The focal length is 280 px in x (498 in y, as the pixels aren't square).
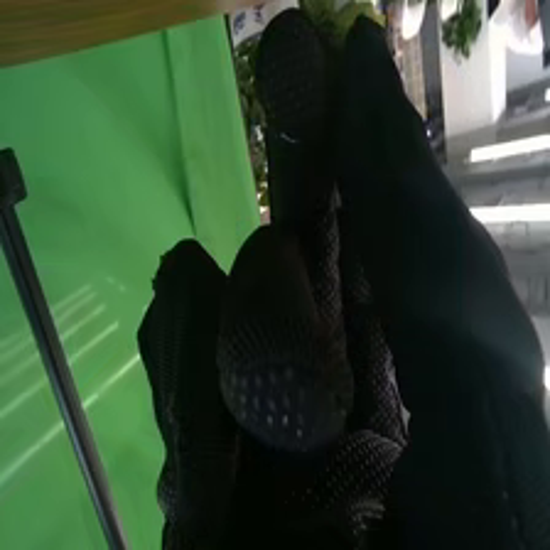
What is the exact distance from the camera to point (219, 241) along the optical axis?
4.273ft

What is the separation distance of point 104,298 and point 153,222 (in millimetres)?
242

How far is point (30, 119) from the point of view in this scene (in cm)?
84.7

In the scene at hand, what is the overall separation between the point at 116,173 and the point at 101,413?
0.50 meters

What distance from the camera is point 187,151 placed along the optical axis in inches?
47.10

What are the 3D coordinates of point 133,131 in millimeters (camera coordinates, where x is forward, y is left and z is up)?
(1063, 555, 308)

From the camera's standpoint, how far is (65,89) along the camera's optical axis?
0.90m

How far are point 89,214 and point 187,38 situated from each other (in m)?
0.57

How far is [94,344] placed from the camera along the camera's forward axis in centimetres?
98.8

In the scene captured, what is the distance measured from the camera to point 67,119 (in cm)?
91.1

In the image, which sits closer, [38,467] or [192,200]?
[38,467]

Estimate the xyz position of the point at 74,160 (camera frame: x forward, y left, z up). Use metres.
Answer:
(0.929, 0.685, 0.214)

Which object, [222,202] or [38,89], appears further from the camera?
[222,202]

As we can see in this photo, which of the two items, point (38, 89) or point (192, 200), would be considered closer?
point (38, 89)

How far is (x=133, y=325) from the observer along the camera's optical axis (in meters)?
1.08

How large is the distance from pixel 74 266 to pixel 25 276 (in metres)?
0.76

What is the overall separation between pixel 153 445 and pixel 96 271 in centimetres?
45.8

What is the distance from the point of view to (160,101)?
1.14 metres

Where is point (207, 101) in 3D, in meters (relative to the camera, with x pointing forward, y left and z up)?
(1.236, 0.314, 0.430)

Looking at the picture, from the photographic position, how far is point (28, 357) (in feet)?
2.81

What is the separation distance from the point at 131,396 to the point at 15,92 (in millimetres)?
666
